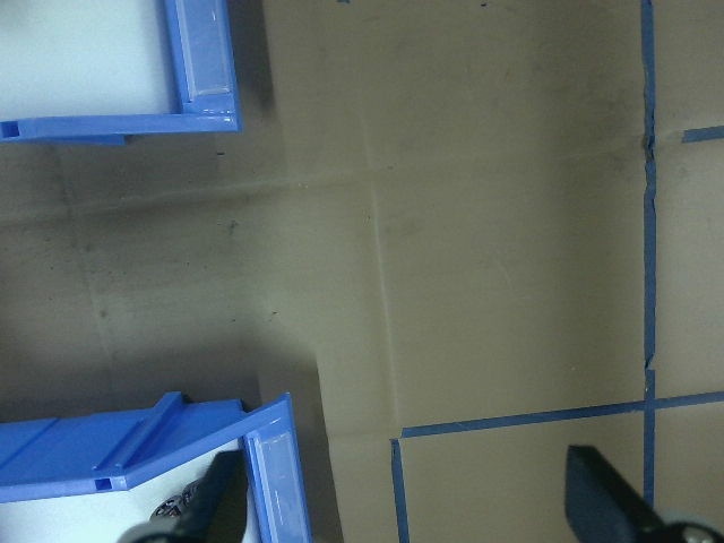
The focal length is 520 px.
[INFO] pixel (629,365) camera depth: 48 centimeters
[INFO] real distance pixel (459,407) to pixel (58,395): 37 centimeters
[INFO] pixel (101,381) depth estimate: 47 centimeters
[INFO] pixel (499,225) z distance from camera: 45 centimeters
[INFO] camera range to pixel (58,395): 48 centimeters
